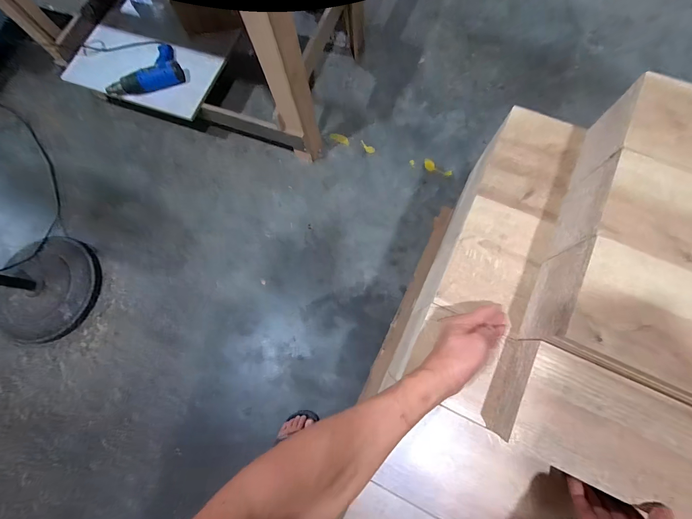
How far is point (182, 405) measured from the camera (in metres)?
1.163

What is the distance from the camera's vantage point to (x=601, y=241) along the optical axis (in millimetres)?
371

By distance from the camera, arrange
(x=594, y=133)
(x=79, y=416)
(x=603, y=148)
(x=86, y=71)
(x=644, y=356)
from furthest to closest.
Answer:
1. (x=86, y=71)
2. (x=79, y=416)
3. (x=594, y=133)
4. (x=603, y=148)
5. (x=644, y=356)

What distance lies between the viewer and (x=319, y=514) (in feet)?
0.911

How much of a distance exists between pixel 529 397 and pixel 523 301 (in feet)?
0.490

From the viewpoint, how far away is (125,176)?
1.346 meters

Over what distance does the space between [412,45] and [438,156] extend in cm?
60.9

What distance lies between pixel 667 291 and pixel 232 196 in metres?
1.301

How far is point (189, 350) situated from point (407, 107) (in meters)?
1.339

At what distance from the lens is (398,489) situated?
1.423ft

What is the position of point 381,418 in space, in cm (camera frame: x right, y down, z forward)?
(3.8, 16.8, 33.2)

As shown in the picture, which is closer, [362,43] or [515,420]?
[515,420]

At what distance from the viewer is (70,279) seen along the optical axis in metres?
1.152

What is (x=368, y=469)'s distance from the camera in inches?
12.46

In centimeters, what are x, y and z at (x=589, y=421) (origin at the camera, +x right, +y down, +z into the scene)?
(28.8, 19.2, 37.2)

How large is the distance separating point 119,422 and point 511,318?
136.1 centimetres

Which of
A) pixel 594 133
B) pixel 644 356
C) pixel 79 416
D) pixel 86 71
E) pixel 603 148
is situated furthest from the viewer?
pixel 86 71

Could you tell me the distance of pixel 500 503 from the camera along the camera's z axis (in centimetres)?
41.8

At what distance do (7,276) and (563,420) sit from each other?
1.488 meters

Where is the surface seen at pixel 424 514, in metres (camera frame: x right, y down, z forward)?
(0.106, 0.345, 0.426)

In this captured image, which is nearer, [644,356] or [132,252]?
[644,356]

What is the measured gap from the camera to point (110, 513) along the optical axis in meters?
1.079

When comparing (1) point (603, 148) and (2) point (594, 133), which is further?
(2) point (594, 133)
